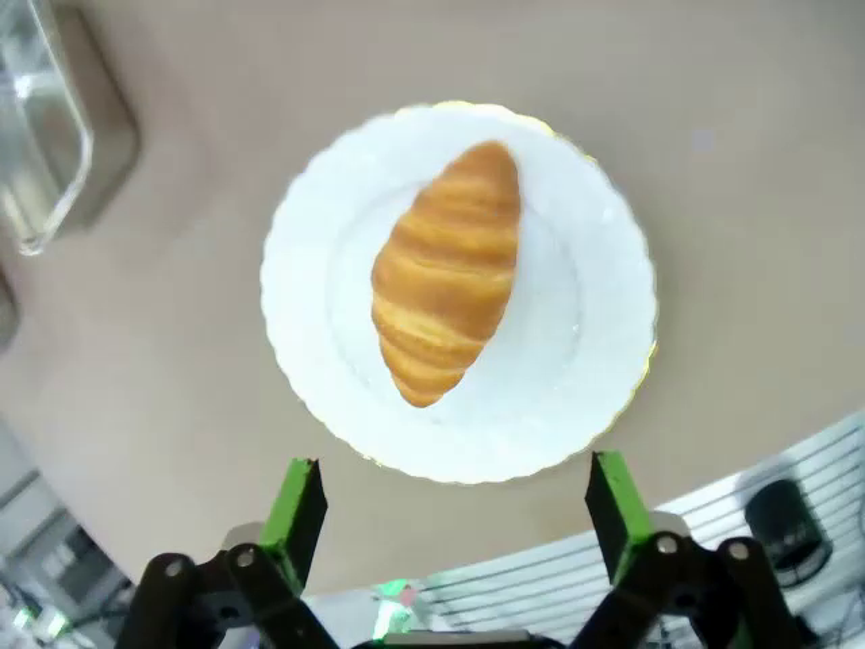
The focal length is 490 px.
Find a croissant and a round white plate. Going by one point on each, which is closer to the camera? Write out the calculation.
Croissant: pixel (442, 269), depth ≈ 21.4 cm
Round white plate: pixel (562, 365), depth ≈ 26.4 cm
Depths: 21.4 < 26.4
Answer: croissant
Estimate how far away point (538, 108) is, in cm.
22.0
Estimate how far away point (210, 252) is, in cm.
29.2
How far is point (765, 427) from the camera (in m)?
0.258
